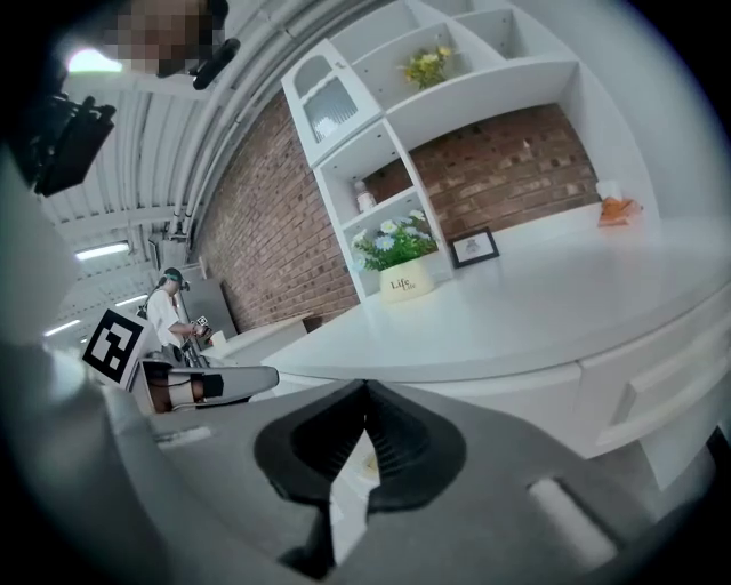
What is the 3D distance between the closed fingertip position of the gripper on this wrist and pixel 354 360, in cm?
7.3

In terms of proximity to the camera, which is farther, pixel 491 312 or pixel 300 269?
pixel 300 269

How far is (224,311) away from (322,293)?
1.606m

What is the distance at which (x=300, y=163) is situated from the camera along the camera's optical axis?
888 millimetres

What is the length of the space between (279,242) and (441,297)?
1.193m

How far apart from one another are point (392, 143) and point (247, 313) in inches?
76.92

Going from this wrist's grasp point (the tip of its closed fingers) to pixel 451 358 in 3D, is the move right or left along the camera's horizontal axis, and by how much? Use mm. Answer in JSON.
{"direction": "right", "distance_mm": 74}

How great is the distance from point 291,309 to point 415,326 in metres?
1.206

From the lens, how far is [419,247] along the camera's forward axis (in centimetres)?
34.8

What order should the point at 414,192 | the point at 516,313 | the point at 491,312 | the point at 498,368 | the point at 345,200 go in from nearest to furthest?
the point at 498,368
the point at 516,313
the point at 491,312
the point at 414,192
the point at 345,200

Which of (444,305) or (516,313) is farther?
(444,305)

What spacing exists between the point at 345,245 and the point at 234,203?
1.615 metres

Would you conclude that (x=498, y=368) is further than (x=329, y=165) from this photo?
No

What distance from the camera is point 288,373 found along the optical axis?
0.217 metres

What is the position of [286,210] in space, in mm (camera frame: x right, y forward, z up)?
(-541, 1031, 551)

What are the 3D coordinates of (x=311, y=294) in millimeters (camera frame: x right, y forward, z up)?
(-365, 1103, -10)

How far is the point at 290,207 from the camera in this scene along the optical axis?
3.301 ft

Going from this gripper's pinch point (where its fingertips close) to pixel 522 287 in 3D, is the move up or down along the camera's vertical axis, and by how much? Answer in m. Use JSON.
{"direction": "up", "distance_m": 0.060}

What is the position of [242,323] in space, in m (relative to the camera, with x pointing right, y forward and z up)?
(-1.476, 1.776, -0.373)

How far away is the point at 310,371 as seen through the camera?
7.57 inches

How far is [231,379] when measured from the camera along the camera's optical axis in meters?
0.124

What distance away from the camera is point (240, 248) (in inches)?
55.54

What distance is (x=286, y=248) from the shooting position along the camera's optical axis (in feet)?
3.651

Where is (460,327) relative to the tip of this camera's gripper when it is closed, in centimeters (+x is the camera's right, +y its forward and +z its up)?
(10.6, 5.9, 1.6)

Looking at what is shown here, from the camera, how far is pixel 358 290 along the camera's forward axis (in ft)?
1.809

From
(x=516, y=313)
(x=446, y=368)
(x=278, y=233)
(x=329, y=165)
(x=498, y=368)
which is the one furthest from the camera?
(x=278, y=233)

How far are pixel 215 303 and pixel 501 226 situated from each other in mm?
2596
